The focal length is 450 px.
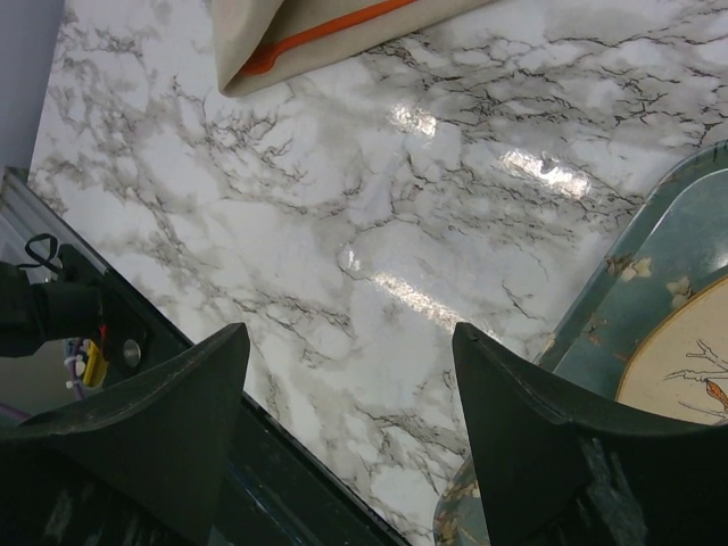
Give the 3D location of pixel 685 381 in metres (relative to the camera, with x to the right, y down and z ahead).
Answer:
(0.156, 0.052, 0.216)

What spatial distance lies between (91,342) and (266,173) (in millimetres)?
312

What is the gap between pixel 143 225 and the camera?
0.471m

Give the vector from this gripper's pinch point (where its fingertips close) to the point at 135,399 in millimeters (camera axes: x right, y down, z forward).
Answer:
(-39, 4, -63)

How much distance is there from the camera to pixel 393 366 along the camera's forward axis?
0.324 m

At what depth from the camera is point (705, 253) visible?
224mm

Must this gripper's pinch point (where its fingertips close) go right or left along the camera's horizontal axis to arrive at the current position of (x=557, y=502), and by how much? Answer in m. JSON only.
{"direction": "right", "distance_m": 0.037}

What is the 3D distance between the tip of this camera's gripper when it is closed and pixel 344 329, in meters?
0.197

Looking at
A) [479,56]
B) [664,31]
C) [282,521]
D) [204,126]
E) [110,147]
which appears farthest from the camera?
[110,147]

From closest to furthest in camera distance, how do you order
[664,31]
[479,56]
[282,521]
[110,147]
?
[664,31] < [479,56] < [282,521] < [110,147]

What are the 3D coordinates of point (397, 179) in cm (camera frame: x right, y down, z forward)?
(2.2, -6.8, 31.7)

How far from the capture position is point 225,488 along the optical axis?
1.357 feet

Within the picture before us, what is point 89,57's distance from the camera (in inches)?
20.30

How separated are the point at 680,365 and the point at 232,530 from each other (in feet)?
1.280

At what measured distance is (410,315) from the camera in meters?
0.315

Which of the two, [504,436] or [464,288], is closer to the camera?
[504,436]

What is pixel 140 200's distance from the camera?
18.61 inches

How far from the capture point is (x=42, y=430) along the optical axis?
66 millimetres

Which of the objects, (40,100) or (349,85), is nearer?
(349,85)

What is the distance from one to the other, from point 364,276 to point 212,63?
0.255m

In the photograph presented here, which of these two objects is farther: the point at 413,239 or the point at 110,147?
the point at 110,147

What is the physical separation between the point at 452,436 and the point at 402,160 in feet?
0.633

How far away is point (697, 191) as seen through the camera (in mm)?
225

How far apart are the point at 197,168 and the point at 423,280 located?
254 mm

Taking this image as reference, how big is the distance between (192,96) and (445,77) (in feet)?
0.844

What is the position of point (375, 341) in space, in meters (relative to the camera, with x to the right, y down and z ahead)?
(0.007, 0.049, 0.330)

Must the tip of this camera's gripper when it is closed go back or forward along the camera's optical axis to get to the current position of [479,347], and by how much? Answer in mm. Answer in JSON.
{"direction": "back", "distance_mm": 29}
